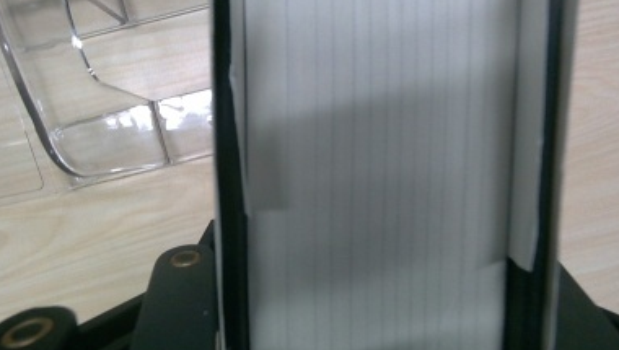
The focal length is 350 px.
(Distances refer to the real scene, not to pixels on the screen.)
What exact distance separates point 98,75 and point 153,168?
2.91 inches

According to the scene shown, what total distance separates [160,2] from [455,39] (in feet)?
0.794

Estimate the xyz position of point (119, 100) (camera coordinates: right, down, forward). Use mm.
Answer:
(-133, -53, 245)

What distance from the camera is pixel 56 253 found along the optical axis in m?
0.252

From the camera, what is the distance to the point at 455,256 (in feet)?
0.202

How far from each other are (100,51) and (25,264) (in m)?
0.163

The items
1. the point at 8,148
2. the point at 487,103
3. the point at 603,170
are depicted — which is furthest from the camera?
the point at 603,170

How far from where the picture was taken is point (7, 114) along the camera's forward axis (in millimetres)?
239

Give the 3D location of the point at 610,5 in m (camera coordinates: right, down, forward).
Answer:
(0.221, -0.125, 0.263)

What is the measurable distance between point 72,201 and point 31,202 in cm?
2.8

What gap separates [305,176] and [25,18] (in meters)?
0.279

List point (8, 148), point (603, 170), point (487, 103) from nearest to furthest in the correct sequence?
point (487, 103)
point (8, 148)
point (603, 170)

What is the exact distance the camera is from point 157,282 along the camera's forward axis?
0.067 m

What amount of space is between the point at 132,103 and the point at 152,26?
2.15 inches

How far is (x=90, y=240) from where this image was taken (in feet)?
0.834

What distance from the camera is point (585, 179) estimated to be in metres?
0.278

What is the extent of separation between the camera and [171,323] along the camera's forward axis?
5.7 centimetres

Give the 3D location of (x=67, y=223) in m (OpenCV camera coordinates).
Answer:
(-0.175, 0.035, 0.251)

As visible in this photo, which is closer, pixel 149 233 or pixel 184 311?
pixel 184 311

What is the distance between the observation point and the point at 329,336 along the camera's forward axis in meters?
0.063

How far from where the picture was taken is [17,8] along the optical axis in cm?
23.2

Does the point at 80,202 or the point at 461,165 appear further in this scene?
the point at 80,202

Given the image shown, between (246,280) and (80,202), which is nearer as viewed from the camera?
(246,280)
